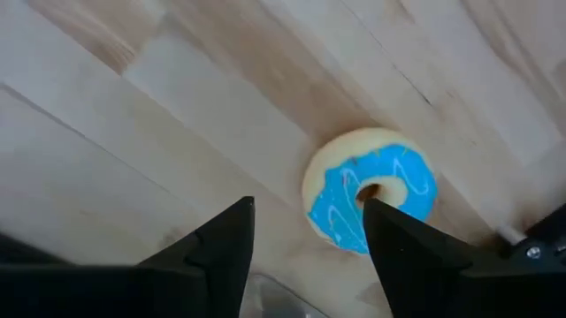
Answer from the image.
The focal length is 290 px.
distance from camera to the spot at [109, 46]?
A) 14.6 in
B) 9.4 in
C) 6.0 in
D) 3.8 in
C)
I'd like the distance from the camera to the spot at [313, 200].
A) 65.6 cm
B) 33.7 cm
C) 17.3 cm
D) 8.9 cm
C)
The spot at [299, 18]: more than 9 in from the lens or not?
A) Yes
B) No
B)
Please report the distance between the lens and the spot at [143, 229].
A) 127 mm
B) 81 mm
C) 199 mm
C)
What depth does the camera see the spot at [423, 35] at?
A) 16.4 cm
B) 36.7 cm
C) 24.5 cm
A)
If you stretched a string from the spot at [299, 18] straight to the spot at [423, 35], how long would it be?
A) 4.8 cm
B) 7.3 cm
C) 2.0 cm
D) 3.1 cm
B)
